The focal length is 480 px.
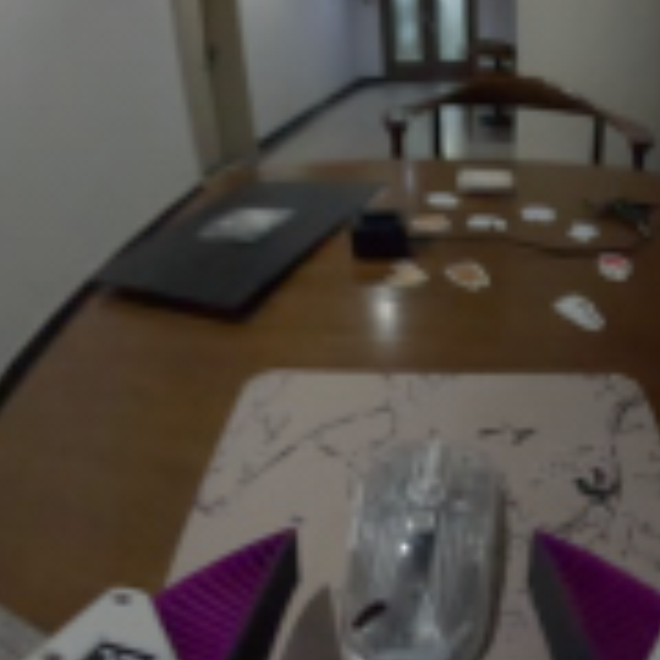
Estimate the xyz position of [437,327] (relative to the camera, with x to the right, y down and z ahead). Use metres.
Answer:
(0.078, -0.003, 0.349)

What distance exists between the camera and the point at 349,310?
38.3cm

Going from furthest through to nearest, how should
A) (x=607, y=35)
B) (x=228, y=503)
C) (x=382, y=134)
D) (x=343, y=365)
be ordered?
(x=382, y=134), (x=607, y=35), (x=343, y=365), (x=228, y=503)

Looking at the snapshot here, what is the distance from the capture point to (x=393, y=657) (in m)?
0.153

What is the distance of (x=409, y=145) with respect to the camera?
3.643m

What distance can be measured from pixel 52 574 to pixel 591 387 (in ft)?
1.163

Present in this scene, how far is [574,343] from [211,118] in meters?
3.603

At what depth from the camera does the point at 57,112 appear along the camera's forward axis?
173.2 centimetres

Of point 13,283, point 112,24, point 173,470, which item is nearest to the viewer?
point 173,470

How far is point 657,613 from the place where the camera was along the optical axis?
0.079 m

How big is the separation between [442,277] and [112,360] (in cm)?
29.2

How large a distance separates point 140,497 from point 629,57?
1.612 meters

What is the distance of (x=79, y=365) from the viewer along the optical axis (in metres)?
0.386

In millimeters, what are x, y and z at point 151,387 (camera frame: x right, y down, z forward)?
(-136, 40, 343)

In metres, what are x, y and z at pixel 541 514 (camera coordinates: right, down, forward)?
(0.102, 0.090, 0.207)

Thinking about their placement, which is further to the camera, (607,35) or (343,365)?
(607,35)

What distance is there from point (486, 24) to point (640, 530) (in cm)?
689.0

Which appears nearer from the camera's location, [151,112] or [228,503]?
[228,503]

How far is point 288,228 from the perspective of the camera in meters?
0.516

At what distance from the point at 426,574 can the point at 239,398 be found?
0.184 metres

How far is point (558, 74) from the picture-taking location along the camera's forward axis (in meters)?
1.378

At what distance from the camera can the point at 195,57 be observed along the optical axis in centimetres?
293.0

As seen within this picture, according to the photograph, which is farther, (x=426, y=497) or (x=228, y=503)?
(x=228, y=503)
